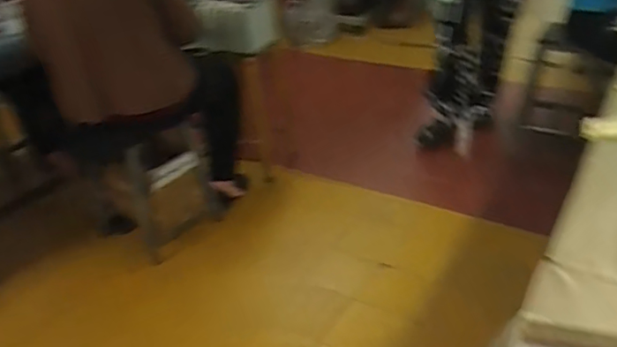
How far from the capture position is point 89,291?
1.763 meters

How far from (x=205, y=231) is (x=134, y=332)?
42.5cm

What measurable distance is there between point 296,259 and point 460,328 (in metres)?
0.577

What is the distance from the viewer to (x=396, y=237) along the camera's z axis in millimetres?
1935

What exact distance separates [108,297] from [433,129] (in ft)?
4.881

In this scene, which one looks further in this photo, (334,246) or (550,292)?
(334,246)

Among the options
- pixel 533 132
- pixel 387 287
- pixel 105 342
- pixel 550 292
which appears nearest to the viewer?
pixel 550 292

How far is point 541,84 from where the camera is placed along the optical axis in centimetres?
256.3

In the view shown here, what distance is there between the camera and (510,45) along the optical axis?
234.8 centimetres

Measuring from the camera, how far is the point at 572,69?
8.361 feet

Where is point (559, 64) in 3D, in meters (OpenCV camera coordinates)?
(1.197, -0.522, 2.530)

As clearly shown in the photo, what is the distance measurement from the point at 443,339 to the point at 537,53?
1.368 meters

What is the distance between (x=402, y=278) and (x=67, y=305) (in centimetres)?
108.3

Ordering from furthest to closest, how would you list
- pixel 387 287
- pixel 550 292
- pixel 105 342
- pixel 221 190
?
pixel 221 190
pixel 387 287
pixel 105 342
pixel 550 292

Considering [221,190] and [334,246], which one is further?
[221,190]

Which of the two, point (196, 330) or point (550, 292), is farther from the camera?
point (196, 330)

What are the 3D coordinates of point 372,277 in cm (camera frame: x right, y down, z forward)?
(21.1, 34.6, 176.7)

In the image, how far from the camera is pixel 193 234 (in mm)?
1883

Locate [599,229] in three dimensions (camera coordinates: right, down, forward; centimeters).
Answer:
(44.5, 8.5, 80.0)

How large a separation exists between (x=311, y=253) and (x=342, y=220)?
192 millimetres

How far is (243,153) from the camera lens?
2.543 m

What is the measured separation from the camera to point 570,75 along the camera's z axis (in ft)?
8.420

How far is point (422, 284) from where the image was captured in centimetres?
178.9
